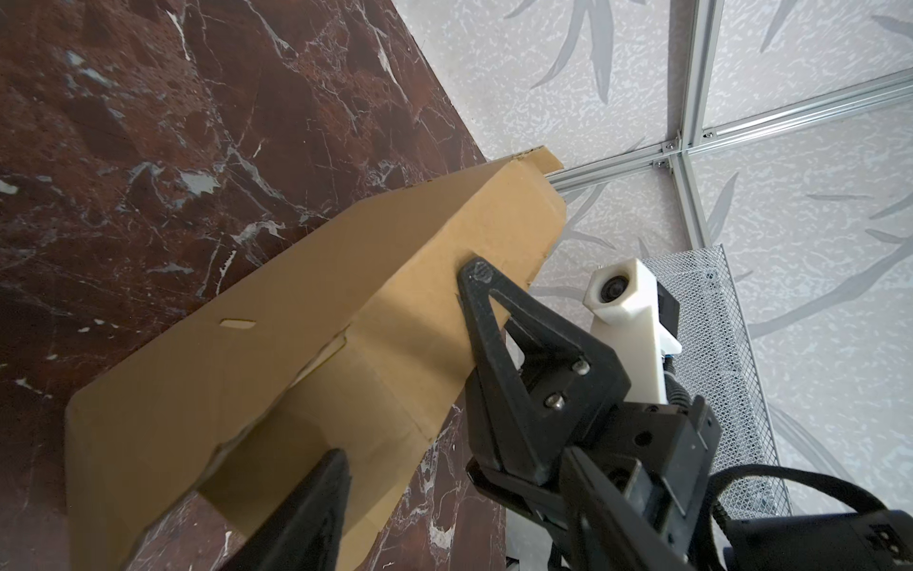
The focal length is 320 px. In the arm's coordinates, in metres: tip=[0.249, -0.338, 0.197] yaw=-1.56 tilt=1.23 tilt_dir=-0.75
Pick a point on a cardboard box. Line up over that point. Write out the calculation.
Cardboard box: pixel (325, 358)
Where the gripper would land: (407, 458)
Gap right in the image ≈ -0.026 m
Gap up in the image ≈ 0.028 m
Image right, in the arm's axes = (cos(yaw), sin(yaw)) = (cos(-1.56), sin(-1.56)) = (0.011, -1.000)
Image up, in the arm's axes = (-sin(yaw), cos(yaw)) = (1.000, 0.011)
Move = gap right × image right + gap up × image up = -0.026 × (0.011, -1.000) + 0.028 × (1.000, 0.011) = (0.028, 0.026) m
Target = tip + move = (0.249, -0.338) + (0.028, 0.026) = (0.277, -0.312) m
Length of the move = √(0.028² + 0.026²) = 0.038 m
Lined up before the move (within 0.02 m)? 0.038 ≥ 0.02, so no
